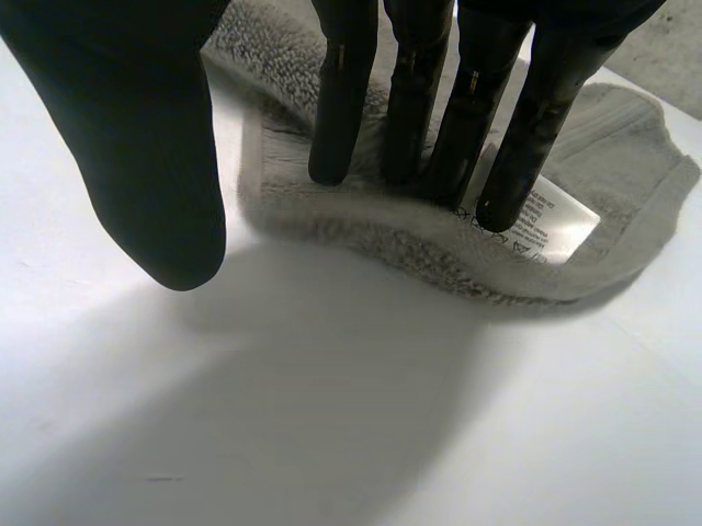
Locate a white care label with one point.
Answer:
(548, 219)

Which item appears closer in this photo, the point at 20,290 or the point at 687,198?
the point at 20,290

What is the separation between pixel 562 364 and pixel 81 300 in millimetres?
292

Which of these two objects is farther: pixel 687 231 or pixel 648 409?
pixel 687 231

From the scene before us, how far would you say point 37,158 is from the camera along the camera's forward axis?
0.958 feet

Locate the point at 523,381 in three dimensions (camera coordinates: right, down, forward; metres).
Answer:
(0.107, 0.075, 0.261)

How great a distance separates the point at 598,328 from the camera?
0.971ft

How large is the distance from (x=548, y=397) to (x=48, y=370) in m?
0.278

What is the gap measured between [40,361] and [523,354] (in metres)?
0.275

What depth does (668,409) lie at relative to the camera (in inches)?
10.57

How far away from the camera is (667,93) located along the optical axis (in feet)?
1.843

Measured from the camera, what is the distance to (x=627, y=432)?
25.5cm

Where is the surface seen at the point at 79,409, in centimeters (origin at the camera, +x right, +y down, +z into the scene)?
(-13.3, 7.5, 21.3)

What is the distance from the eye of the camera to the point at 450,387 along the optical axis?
0.251m

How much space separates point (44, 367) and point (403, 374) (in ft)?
0.627

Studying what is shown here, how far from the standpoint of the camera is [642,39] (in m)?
0.563

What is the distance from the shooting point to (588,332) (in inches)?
11.52
